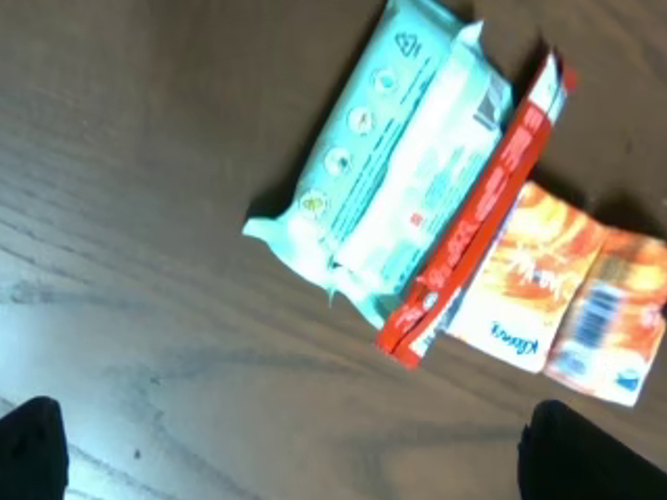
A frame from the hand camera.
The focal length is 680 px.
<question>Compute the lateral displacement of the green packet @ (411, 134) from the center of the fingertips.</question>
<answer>Around 50 mm to the right.</answer>
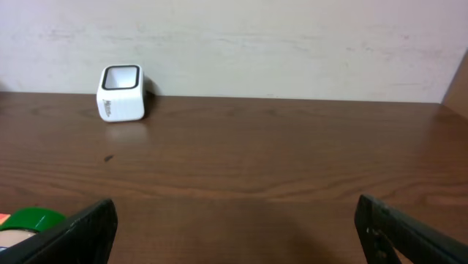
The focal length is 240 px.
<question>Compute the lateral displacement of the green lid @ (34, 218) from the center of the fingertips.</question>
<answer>Around 176 mm to the left.</answer>
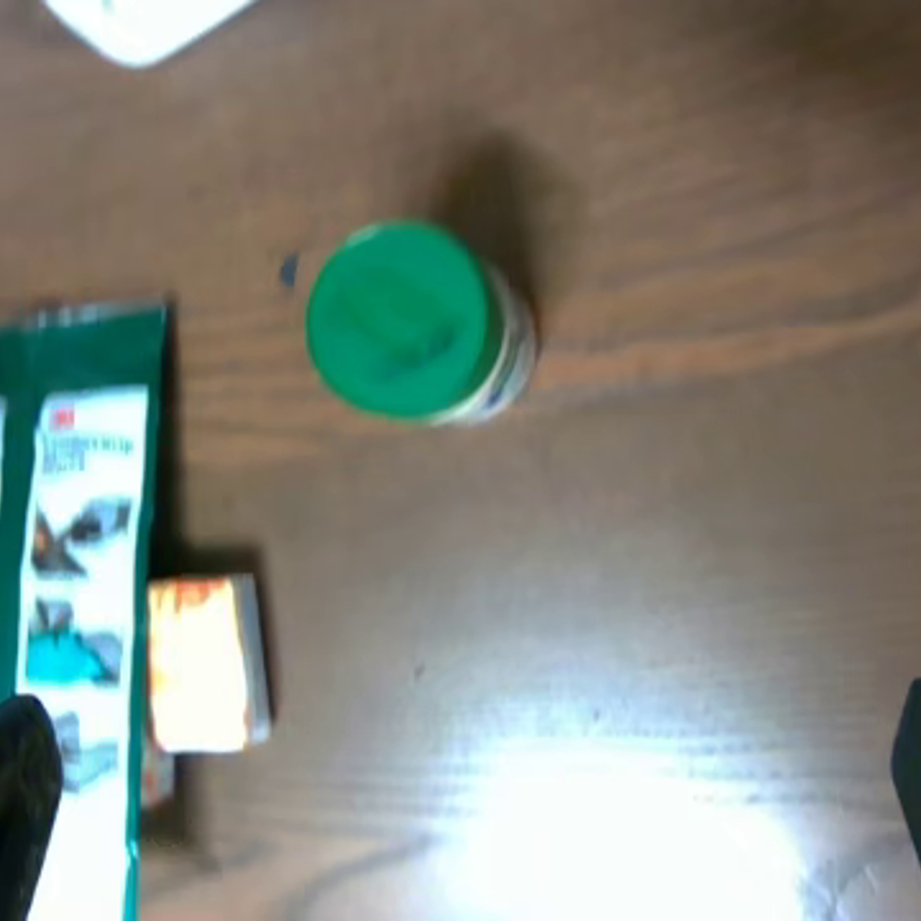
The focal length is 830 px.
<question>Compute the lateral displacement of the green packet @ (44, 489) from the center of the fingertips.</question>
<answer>Around 197 mm to the left.</answer>
